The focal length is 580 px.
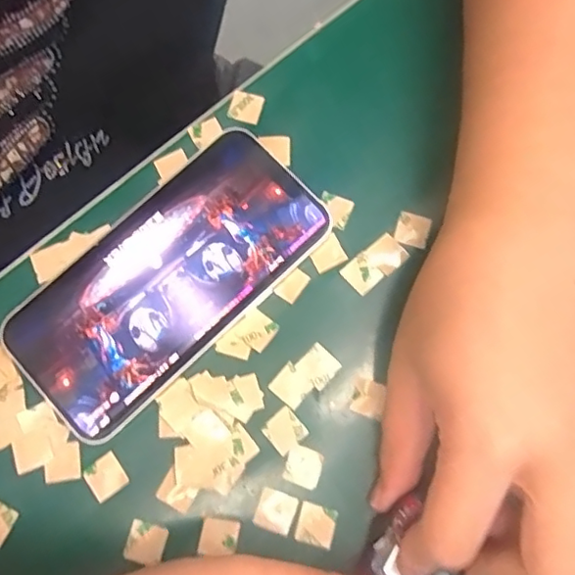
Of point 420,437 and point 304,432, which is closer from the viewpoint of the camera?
point 420,437

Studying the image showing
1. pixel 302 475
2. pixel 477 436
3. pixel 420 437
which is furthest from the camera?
pixel 302 475

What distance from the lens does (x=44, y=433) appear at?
0.251m

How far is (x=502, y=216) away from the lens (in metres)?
0.208

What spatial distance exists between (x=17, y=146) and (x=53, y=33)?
0.058 m

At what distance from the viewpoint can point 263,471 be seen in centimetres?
24.7

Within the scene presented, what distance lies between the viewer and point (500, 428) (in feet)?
0.593

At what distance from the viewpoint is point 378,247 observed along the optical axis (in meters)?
0.267

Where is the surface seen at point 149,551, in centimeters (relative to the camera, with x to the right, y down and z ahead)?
(-5.7, 10.9, 24.0)

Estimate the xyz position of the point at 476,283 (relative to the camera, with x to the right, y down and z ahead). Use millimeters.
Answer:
(65, -1, 200)

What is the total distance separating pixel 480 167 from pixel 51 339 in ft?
0.628

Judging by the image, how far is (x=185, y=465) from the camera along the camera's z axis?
0.245 meters

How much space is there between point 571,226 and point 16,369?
23.5 cm

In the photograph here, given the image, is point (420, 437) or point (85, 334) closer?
point (420, 437)

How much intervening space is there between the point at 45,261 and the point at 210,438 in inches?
4.39

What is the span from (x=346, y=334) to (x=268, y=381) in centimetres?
4.0

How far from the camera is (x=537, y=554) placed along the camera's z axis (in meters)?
0.187

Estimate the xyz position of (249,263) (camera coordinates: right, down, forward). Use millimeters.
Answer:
(-17, -11, 258)

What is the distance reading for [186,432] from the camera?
0.813 feet

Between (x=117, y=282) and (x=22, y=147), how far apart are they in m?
0.079

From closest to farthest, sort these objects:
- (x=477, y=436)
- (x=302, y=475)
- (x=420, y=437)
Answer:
(x=477, y=436) < (x=420, y=437) < (x=302, y=475)

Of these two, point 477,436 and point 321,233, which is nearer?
point 477,436

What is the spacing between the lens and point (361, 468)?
24.7 cm
